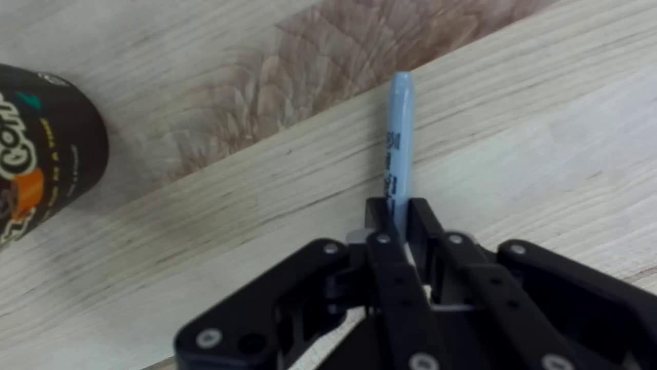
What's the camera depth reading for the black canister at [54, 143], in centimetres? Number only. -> 13.4
